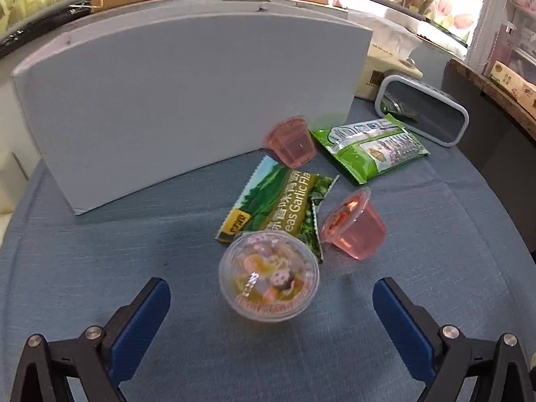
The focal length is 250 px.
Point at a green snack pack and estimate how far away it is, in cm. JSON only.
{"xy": [369, 146], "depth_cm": 22.1}
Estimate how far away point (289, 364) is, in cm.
11.0
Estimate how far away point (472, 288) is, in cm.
15.1
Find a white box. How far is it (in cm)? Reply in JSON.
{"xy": [197, 99], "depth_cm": 14.7}
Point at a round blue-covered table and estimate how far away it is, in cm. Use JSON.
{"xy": [117, 251], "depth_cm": 13.6}
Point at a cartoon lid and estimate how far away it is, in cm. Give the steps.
Pixel: (268, 283)
Endpoints: (218, 276), (319, 276)
Apparent span = 319 − 218 = 101 px
Physical span ≈ 4.7 cm
Distance from the camera = focal length × physical span / apparent span = 250 × 4.7 / 101 = 11.6 cm
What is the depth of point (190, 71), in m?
0.13
